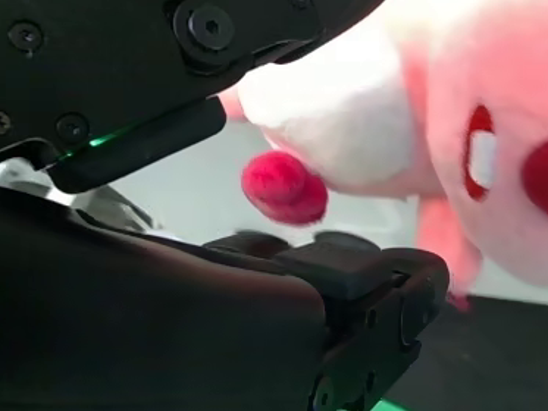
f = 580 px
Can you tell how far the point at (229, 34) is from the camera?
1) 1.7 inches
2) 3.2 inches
2) 3.2 inches
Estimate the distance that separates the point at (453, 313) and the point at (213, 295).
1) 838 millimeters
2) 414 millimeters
1) 838 millimeters
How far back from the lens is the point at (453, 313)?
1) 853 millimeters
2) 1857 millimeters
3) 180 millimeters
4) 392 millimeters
1) 853 millimeters
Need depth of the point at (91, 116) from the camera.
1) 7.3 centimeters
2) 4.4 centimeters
1) 7.3 centimeters
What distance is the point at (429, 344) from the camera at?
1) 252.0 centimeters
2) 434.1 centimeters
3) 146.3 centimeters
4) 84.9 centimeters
4) 84.9 centimeters
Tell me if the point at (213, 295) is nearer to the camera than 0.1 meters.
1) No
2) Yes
2) Yes
